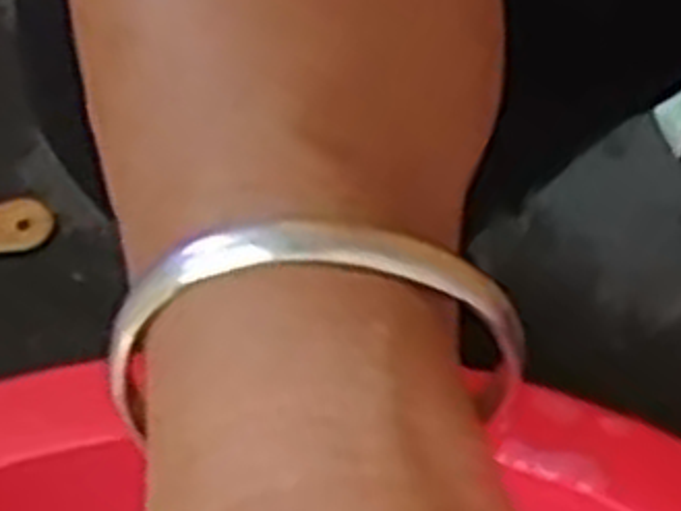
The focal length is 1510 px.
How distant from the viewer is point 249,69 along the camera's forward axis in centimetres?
23.5

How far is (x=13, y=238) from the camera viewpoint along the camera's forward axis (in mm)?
845

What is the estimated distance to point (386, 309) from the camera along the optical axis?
0.658 feet

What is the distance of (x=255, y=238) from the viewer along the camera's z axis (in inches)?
8.24

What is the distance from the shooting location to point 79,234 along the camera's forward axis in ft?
2.71

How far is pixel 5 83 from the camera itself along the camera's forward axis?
0.91 m

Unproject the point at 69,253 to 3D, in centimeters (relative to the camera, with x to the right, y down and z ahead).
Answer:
(-14.7, -0.1, 83.1)

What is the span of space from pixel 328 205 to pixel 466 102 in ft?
0.20

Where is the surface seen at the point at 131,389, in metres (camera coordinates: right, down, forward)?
(-0.031, 0.020, 0.226)

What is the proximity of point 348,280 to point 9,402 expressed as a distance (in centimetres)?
43.1

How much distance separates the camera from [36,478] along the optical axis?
615 millimetres

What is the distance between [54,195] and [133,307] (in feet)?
2.17

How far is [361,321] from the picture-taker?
0.20 meters

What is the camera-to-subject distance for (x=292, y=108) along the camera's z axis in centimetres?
22.4

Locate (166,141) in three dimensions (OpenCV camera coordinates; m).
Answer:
(-0.026, -0.017, 0.233)
